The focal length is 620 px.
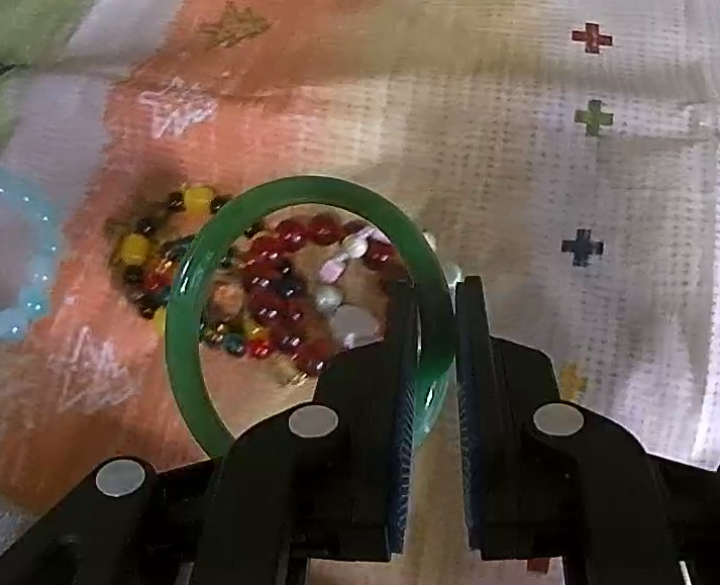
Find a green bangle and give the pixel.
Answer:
(196, 288)

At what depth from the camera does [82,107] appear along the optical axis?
0.294 metres

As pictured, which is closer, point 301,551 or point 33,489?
point 301,551

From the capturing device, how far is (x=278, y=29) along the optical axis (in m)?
0.301

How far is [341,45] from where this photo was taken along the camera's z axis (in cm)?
28.5

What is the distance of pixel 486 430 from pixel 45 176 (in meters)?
0.282

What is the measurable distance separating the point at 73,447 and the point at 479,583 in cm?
16.8

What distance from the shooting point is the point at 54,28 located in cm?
33.2

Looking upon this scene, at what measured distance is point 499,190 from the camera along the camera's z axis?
9.75 inches

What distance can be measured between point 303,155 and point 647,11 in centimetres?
18.4

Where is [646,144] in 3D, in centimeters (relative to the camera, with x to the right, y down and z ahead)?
(11.8, -5.8, 23.1)

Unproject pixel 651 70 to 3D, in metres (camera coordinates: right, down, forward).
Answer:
(0.134, -0.099, 0.250)

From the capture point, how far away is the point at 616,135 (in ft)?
0.775

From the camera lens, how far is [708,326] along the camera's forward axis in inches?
8.15

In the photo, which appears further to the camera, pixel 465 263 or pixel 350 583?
pixel 465 263

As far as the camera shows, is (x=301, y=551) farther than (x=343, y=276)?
No

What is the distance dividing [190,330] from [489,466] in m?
0.082

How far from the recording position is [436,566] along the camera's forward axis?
0.664 ft
